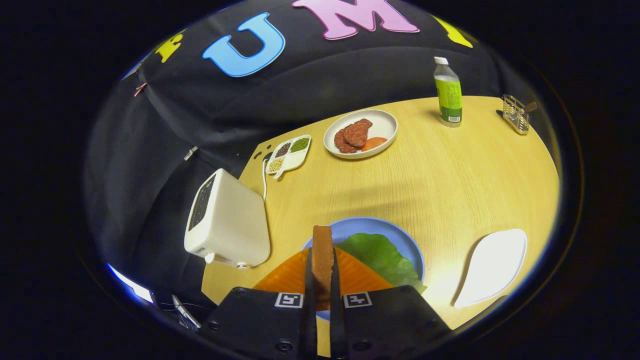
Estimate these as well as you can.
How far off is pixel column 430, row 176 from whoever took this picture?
about 26.0 centimetres
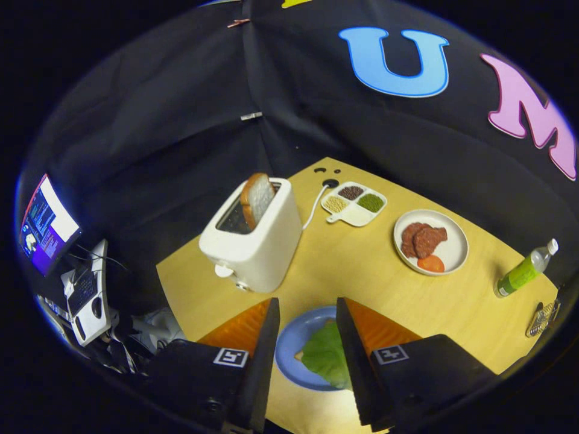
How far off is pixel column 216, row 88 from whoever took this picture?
about 68.8 centimetres
